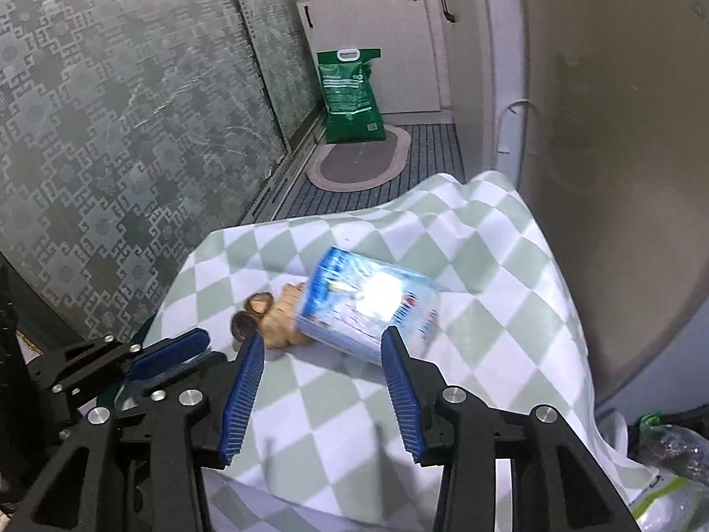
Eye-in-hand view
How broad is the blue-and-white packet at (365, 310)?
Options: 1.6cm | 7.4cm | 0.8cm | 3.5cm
7.4cm

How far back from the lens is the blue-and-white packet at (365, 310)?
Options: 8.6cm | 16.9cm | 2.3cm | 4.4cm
16.9cm

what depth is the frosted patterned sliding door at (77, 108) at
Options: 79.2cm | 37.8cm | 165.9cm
37.8cm

